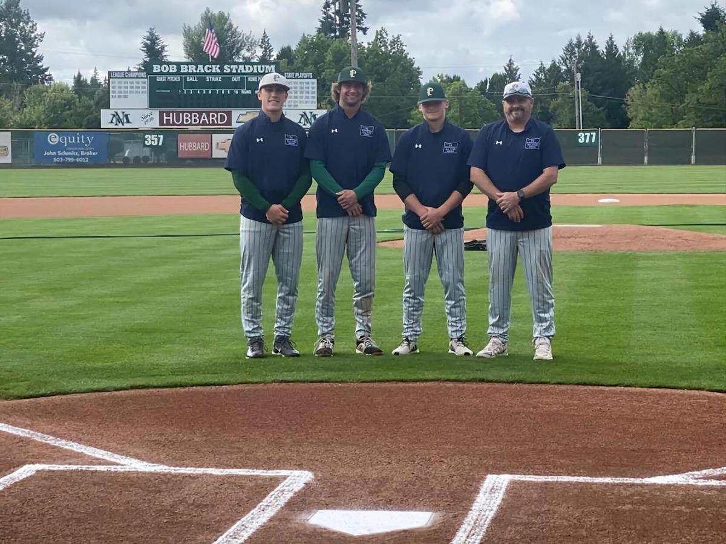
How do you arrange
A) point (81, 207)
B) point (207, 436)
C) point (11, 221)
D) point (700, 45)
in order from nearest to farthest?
point (207, 436) → point (11, 221) → point (81, 207) → point (700, 45)

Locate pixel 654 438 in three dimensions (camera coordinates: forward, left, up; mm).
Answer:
(4941, -1479, -844)

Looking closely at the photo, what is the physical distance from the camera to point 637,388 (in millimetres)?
6066

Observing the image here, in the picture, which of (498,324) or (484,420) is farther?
(498,324)

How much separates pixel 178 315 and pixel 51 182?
3065cm

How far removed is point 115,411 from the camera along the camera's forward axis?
559 cm

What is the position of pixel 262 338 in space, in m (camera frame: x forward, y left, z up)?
(7.07, 0.73, -0.48)

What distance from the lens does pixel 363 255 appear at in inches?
280

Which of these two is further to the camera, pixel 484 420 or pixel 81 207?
pixel 81 207

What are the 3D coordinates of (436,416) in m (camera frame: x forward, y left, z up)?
(5.40, -0.41, -0.80)

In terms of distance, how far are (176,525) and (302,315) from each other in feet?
17.6

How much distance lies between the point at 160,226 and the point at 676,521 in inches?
624

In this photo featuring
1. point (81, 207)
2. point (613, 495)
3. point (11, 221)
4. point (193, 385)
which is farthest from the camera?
point (81, 207)

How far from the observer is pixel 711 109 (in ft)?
207

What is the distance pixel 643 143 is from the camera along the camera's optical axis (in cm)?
5019

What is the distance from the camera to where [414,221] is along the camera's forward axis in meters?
7.06

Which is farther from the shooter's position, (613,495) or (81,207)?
(81,207)

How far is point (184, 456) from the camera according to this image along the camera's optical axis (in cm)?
465

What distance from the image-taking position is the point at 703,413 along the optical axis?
5465mm

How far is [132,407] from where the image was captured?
5.66 meters

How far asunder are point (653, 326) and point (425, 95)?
113 inches

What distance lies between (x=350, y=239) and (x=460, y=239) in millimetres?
803

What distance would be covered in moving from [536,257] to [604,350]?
0.96m
